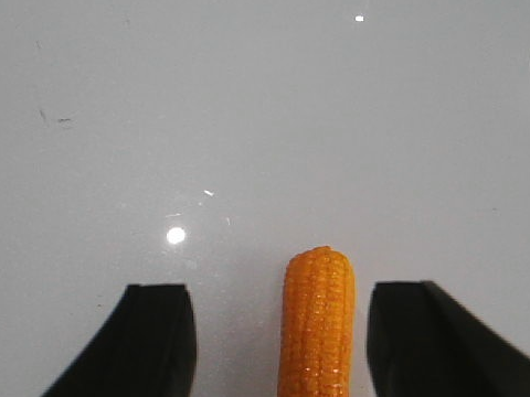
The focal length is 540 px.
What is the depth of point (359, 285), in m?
0.36
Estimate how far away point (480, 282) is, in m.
0.36
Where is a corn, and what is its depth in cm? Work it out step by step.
Position in the image: (319, 283)
Edge pixels: (280, 349), (350, 352)
Size in pixels = √((350 − 280)² + (352 − 349)²) = 70 px
Physical size ≈ 3.8 cm
Distance from the camera = focal length × physical size / size in pixels = 540 × 3.8 / 70 = 29.3 cm
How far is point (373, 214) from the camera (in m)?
0.40
